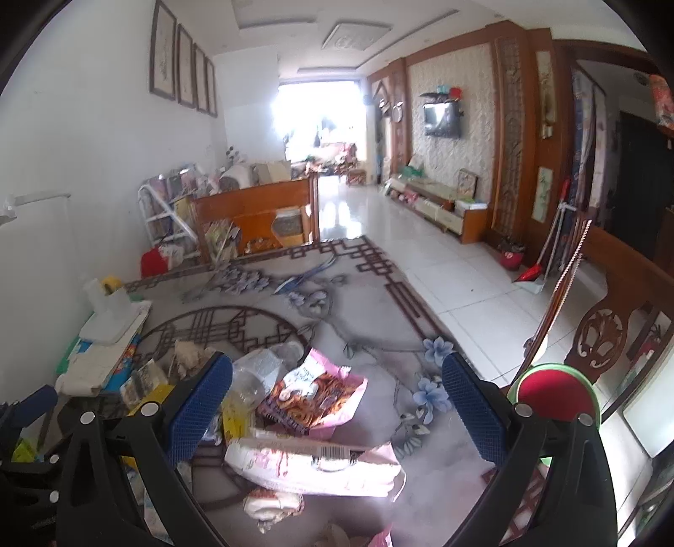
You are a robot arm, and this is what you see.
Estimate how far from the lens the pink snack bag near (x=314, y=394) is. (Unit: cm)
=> 28.3 centimeters
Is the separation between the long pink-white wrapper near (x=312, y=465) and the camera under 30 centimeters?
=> yep
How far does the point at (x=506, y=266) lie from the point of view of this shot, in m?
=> 1.960 meters
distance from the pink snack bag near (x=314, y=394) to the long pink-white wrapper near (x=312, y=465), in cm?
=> 10.2 centimeters
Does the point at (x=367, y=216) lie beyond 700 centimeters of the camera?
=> nope
